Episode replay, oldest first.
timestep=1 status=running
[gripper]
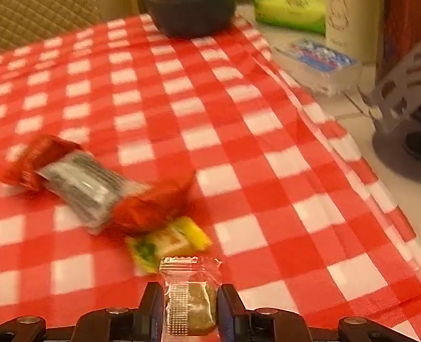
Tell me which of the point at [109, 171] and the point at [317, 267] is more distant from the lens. the point at [109, 171]
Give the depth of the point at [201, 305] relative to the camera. ~5.1 in
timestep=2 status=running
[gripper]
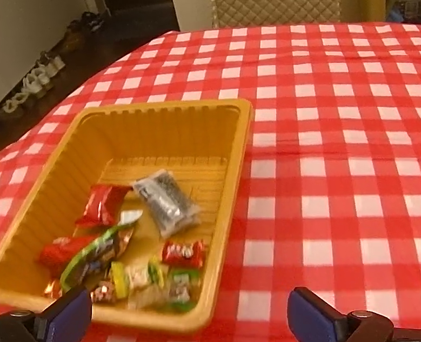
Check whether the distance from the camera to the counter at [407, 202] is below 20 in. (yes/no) yes
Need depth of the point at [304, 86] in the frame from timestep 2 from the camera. ~22.1 in
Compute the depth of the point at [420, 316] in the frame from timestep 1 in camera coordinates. ~7.5 in
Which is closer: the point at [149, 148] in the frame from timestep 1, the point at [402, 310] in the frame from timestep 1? the point at [402, 310] in the frame from timestep 1
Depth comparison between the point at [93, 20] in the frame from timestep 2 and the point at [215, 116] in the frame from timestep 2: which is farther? the point at [93, 20] in the frame from timestep 2
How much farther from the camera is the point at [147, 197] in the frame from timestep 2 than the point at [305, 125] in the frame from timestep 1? 3.1 in
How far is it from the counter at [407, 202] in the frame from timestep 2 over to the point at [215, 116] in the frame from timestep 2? ~9.0 in
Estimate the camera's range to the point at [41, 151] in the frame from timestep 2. ~21.5 in
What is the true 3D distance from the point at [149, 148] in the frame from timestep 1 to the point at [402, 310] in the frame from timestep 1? ~9.1 in
